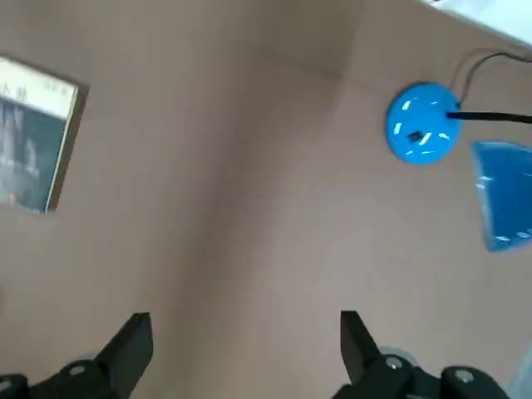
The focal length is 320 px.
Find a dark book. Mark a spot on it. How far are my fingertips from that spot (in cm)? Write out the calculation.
Where the fingertips would meet: pixel (249, 313), depth ≈ 15.6 cm
Dark book: pixel (33, 145), depth ≈ 48.9 cm
Forward = object depth − fingertip depth = 48.9 − 15.6 = 33.3 cm
Right of the fingertips ≈ -34.9 cm
Down from the fingertips ≈ -13.9 cm
Total distance = √(forward² + right² + down²) = √(33.3² + (-34.9)² + (-13.9)²) = 50.2 cm
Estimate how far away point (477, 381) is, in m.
0.086
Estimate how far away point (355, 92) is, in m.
0.541
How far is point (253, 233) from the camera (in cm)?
57.8
